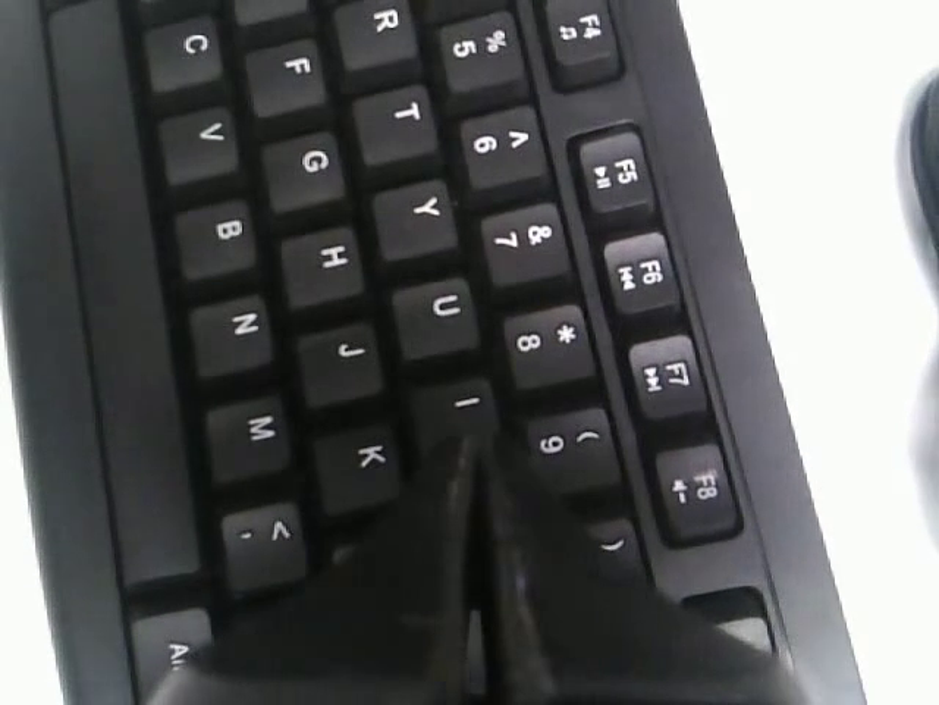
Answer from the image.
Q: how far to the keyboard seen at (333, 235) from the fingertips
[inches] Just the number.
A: 2.3
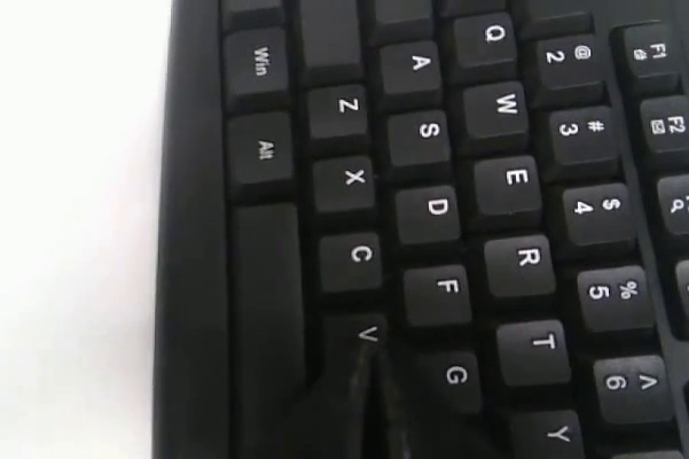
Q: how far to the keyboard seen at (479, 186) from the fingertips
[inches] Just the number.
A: 2.2
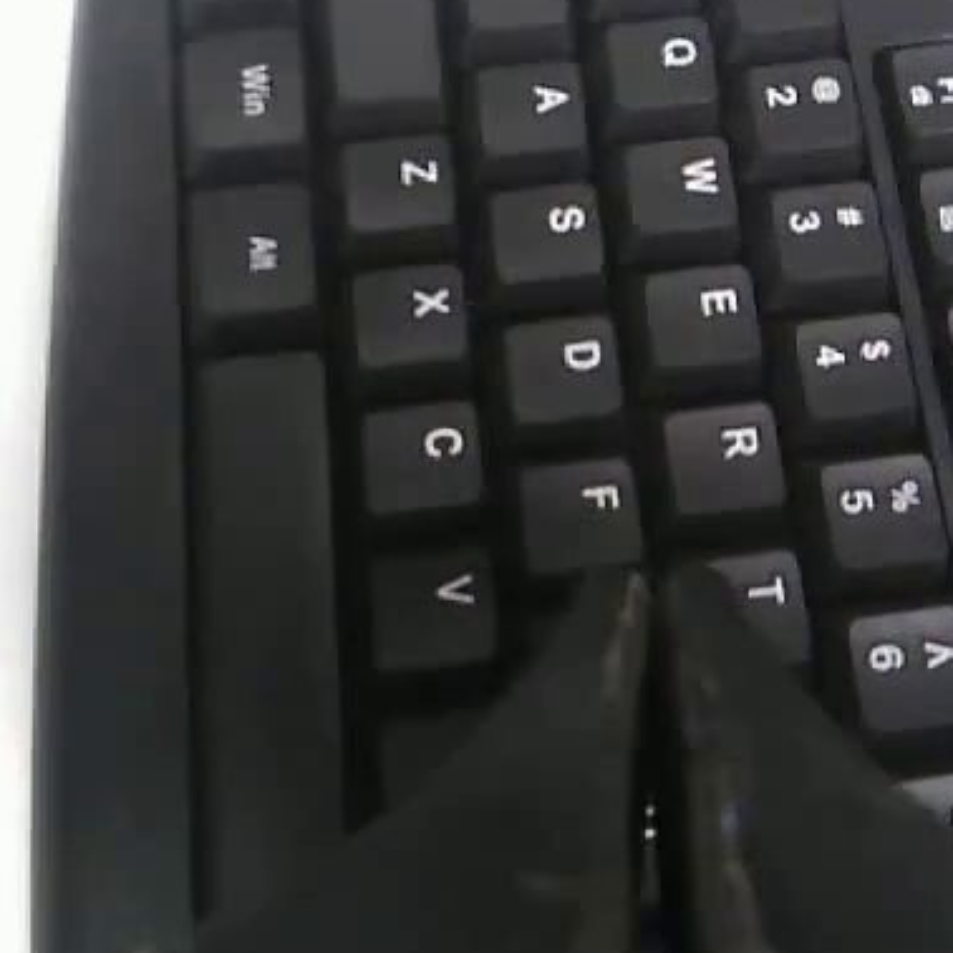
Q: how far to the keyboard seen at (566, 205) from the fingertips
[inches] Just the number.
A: 3.0
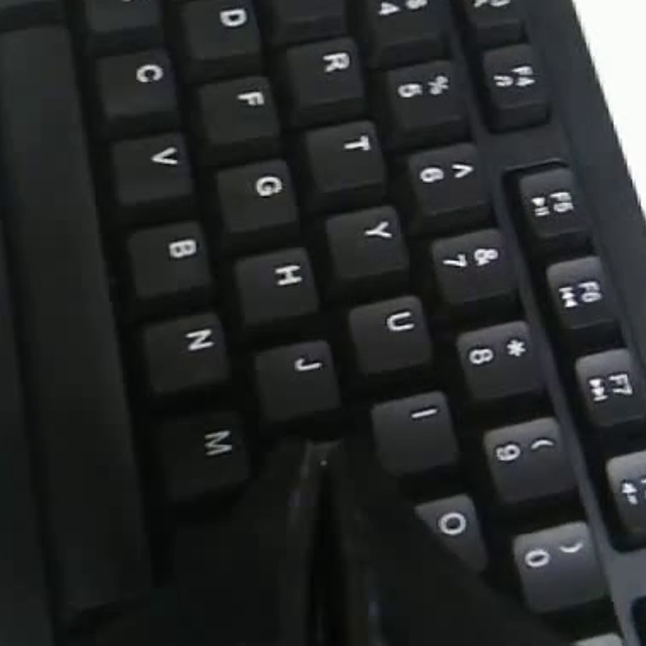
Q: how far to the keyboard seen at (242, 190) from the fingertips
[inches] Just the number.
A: 2.9
